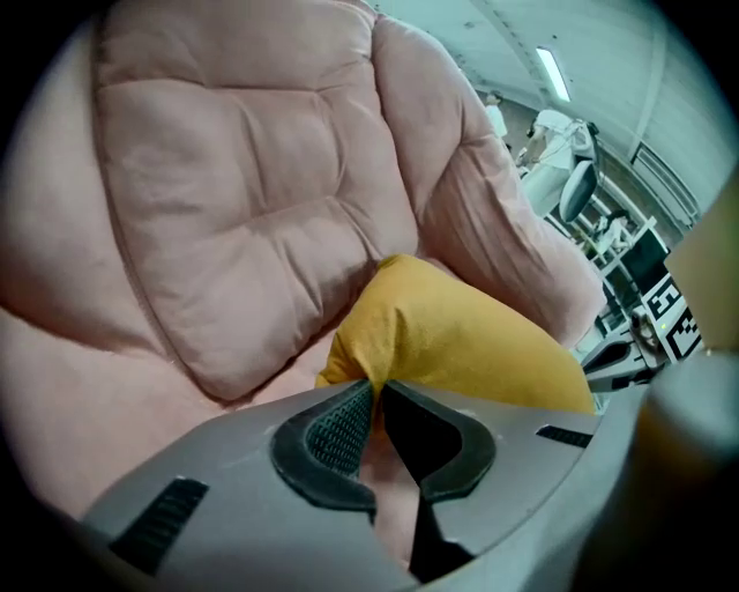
Query: How far back from the lens is the spot at <261, 167>? A rough figure will do.
Result: That's 12 cm.
Query: How far does the spot at <360, 189> lie from the point of view of this shot? A rough figure will do.
Result: 21 cm.
Query: Determine the distance from the spot at <261, 167> to the spot at <329, 182>. A rough figure will do.
Result: 8 cm or so.
